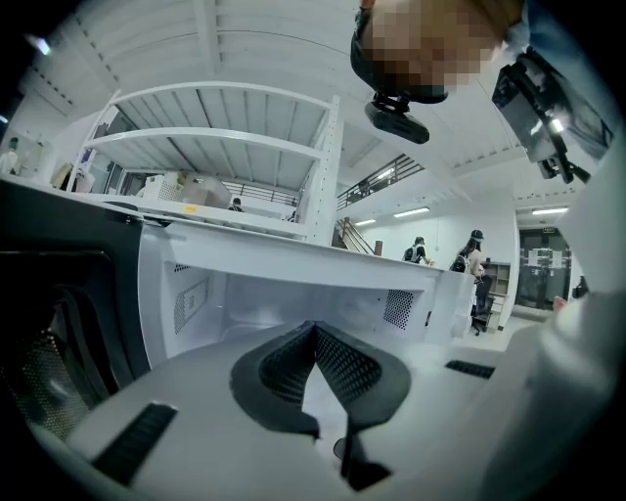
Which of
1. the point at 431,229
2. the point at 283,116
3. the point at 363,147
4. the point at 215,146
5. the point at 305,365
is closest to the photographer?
the point at 305,365

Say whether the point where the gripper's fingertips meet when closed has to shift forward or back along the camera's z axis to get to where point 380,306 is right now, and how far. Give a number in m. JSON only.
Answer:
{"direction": "forward", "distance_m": 0.127}

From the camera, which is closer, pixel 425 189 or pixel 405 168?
pixel 425 189

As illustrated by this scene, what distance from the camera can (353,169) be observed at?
5818 mm

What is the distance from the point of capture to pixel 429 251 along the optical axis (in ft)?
10.758

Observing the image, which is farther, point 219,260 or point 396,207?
point 396,207

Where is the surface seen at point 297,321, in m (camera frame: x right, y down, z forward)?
(-0.041, 0.190, 0.379)

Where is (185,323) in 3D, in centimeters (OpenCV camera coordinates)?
(-18.6, 10.4, 16.3)

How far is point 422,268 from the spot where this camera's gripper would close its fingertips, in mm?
141

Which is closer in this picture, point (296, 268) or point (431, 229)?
point (296, 268)

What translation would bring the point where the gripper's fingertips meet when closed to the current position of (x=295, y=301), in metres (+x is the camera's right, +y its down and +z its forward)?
(-0.053, 0.080, 0.270)

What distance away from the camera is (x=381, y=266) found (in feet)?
0.446

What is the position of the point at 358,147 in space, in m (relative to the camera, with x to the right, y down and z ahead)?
(1.736, -3.990, 4.803)

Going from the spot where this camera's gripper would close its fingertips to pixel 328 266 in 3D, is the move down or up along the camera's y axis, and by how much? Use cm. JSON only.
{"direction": "up", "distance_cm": 4.1}

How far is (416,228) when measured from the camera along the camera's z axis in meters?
3.740

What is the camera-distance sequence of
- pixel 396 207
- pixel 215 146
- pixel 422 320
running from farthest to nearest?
1. pixel 396 207
2. pixel 215 146
3. pixel 422 320

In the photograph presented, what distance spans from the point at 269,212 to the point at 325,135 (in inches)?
213.37

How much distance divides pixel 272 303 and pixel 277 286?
4.9cm

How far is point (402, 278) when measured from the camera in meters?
0.147

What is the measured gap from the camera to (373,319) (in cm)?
24.7

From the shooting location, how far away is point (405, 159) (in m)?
3.189

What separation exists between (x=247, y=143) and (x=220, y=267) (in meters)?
0.820

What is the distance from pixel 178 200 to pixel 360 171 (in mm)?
6355

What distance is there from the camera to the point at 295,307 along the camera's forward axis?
38.1cm

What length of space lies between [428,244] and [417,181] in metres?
1.678

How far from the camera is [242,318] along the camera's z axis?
0.332 meters

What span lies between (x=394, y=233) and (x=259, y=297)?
16.260ft
